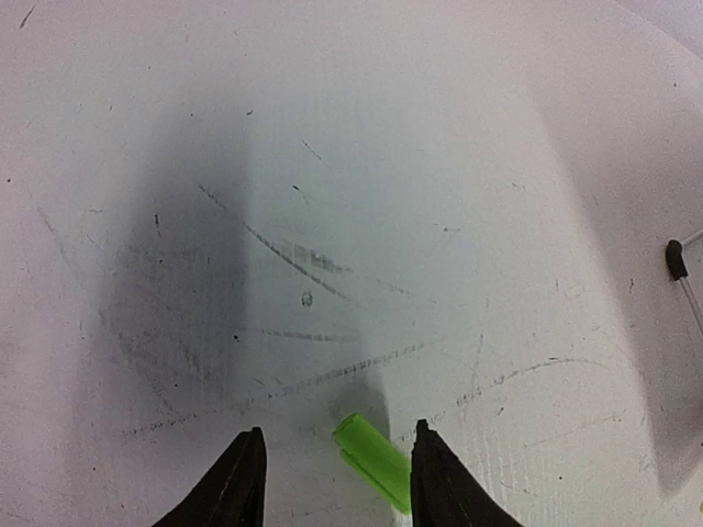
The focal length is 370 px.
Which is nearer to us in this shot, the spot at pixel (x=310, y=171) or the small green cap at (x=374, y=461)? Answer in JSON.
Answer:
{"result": "small green cap at (x=374, y=461)"}
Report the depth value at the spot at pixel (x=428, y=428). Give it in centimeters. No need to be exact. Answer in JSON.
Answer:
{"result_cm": 12}
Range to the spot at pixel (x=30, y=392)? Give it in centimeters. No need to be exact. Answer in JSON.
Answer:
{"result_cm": 10}
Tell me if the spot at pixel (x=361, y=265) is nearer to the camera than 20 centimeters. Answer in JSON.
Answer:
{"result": true}
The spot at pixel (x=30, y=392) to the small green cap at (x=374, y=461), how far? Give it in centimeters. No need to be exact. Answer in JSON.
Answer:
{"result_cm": 12}
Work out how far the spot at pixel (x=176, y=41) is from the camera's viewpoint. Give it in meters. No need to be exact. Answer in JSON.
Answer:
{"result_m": 0.16}
